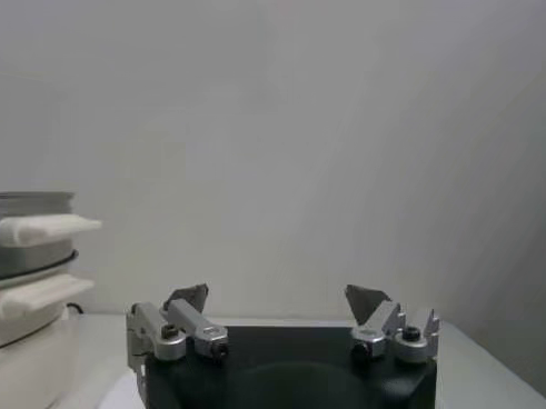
distance from camera to pixel [199, 131] in cm?
63.3

Which is nearer to us in this shot, pixel [464, 380] or pixel [91, 298]?
pixel [464, 380]

What's the difference between how far pixel [423, 193] is and how far pixel [343, 381] is from the camera in cm?
52.3

